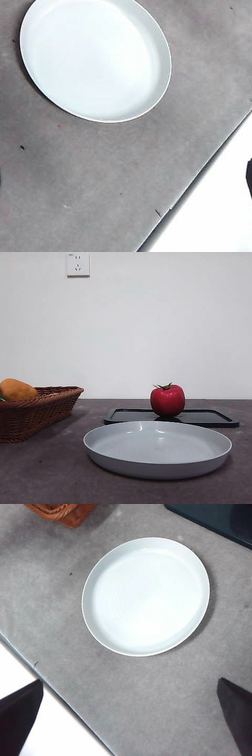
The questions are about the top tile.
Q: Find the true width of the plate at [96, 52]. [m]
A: It measures about 0.188 metres.
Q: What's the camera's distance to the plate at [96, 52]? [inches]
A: I'd say 16.2 inches.
